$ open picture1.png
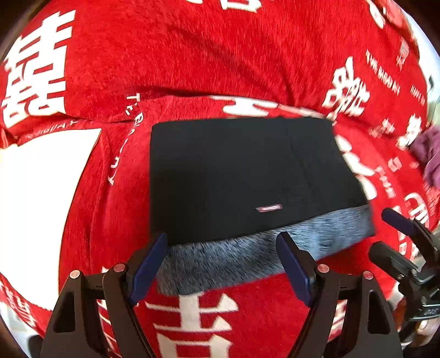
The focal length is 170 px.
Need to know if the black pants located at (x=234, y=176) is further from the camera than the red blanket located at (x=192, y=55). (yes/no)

no

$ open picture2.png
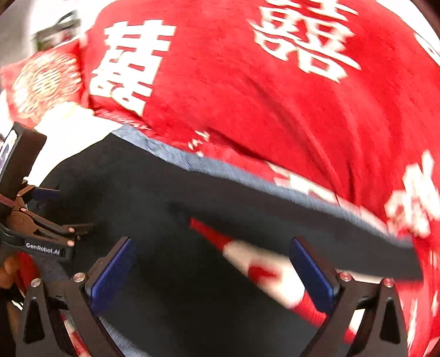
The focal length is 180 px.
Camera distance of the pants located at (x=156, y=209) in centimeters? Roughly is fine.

24

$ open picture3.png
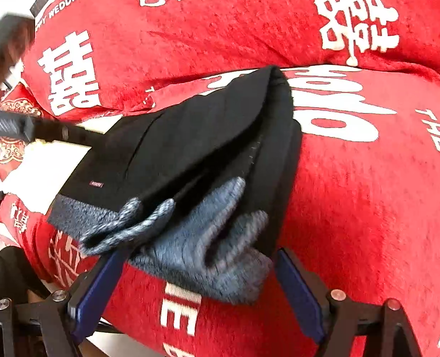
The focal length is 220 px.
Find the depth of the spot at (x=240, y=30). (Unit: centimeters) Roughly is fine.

39

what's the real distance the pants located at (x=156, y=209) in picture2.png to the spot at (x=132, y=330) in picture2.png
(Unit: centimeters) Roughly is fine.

16

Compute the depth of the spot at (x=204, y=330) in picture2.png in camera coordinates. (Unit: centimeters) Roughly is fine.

13

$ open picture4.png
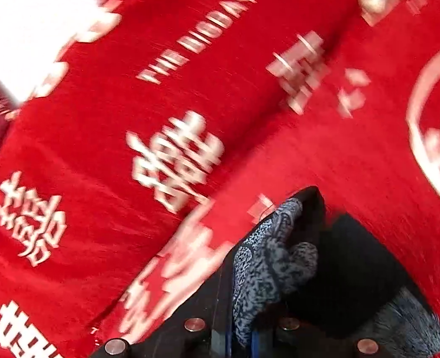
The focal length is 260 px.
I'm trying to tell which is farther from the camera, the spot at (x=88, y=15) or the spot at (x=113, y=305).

spot at (x=113, y=305)

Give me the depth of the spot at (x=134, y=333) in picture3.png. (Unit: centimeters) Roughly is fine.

20

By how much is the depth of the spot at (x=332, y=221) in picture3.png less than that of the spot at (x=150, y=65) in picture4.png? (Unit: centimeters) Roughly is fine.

33

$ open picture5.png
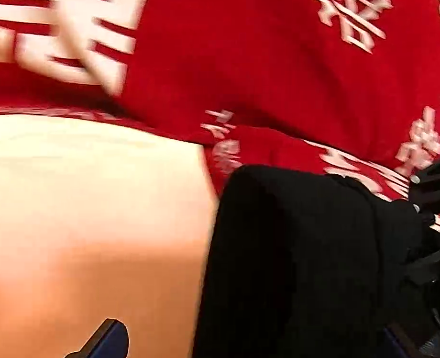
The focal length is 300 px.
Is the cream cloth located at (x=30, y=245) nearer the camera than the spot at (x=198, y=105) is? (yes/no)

yes

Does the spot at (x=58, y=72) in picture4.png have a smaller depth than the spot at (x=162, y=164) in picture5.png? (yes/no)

no

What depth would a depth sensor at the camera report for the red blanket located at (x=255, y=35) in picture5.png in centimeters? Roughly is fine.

43

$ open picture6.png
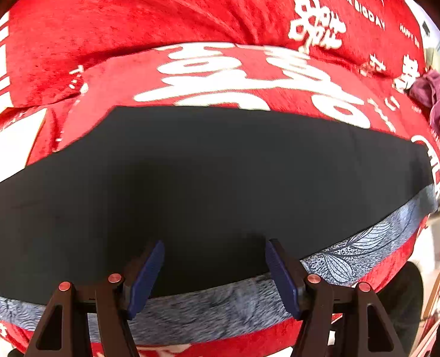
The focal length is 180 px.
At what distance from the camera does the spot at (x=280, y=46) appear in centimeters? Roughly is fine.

36

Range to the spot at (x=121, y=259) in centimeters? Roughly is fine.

11

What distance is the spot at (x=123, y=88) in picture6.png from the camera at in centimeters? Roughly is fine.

23

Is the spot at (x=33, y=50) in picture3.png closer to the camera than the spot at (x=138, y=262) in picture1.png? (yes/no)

no

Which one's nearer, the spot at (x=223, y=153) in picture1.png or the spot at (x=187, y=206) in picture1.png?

spot at (x=187, y=206) in picture1.png

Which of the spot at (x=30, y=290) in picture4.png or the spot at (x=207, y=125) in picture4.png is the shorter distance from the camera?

spot at (x=207, y=125) in picture4.png

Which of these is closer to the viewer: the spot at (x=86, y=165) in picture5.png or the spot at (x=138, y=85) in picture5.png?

spot at (x=86, y=165) in picture5.png

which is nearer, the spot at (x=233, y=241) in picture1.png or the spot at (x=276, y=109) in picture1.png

spot at (x=233, y=241) in picture1.png

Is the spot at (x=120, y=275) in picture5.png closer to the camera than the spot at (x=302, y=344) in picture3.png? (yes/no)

no

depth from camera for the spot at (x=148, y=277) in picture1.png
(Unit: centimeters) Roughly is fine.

8

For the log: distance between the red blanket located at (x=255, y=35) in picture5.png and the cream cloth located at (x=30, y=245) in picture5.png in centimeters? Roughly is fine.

41

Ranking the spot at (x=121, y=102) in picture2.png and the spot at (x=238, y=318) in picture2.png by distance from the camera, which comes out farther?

spot at (x=121, y=102) in picture2.png

